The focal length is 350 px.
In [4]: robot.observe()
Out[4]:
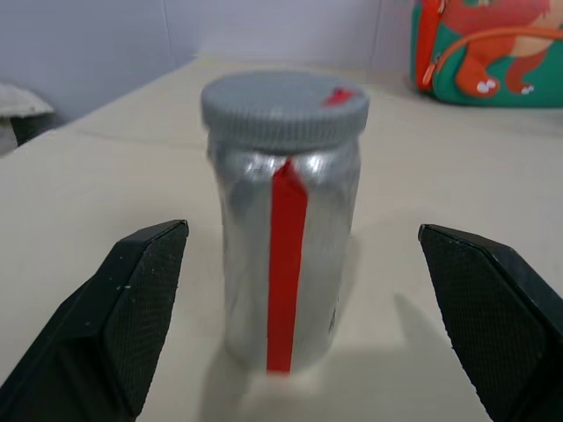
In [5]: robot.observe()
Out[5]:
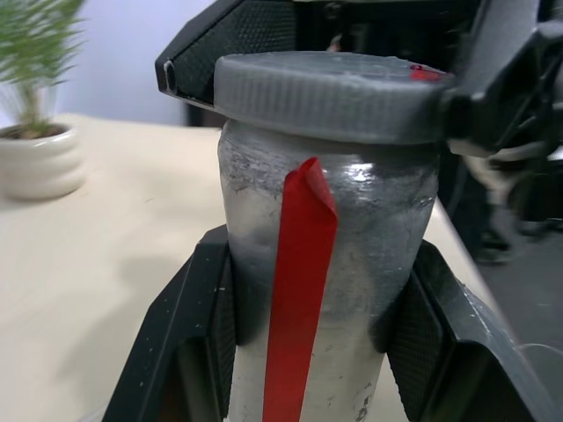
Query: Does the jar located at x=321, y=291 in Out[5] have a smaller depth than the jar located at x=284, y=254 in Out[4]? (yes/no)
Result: Yes
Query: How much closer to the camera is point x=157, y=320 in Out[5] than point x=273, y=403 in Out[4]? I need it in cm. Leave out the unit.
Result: 7.0
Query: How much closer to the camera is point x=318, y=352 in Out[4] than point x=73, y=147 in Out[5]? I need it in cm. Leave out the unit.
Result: 30.2
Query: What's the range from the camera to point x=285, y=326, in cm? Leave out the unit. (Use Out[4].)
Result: 12.0
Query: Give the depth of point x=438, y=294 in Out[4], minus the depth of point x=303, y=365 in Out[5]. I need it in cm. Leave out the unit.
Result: 2.2
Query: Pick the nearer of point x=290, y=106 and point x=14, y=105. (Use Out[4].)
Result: point x=290, y=106
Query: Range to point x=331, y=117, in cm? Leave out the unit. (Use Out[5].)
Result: 5.4
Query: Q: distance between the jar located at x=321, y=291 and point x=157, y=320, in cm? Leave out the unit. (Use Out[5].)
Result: 3.0
